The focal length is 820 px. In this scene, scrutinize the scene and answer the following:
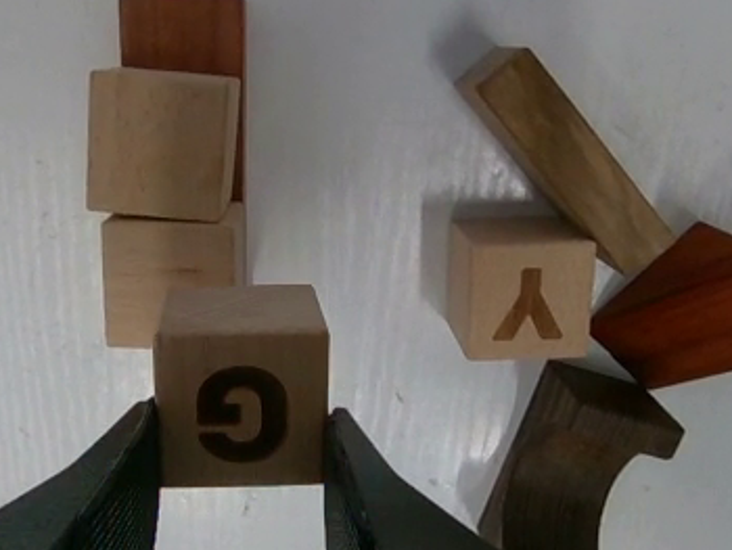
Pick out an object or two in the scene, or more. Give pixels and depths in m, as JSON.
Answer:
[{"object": "reddish-brown block", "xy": [183, 28], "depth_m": 0.194}, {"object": "reddish-brown wedge", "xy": [716, 302], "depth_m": 0.208}, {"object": "tan stick", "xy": [565, 159], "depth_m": 0.194}, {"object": "dark brown arch", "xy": [578, 463], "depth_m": 0.234}]

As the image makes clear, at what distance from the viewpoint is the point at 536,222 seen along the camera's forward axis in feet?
0.716

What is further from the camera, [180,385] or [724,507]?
[724,507]

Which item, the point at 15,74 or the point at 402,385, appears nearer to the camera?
the point at 15,74

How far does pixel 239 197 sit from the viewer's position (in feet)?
0.680

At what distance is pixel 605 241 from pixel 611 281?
0.036m

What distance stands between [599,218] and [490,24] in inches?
2.23

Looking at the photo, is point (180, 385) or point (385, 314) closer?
point (180, 385)

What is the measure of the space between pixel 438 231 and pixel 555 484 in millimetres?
80

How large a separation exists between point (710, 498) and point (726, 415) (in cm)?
2.8

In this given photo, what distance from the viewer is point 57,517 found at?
0.088 metres

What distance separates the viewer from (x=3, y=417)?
0.232 metres

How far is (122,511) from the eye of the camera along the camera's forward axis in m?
0.105

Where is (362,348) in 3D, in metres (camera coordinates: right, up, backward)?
(-0.001, -0.021, -0.234)

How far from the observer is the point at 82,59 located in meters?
0.207

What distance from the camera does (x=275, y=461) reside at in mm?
140

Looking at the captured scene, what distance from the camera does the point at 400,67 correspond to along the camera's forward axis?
0.214 metres

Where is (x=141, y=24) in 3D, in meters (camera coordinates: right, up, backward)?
(-0.053, 0.060, -0.193)
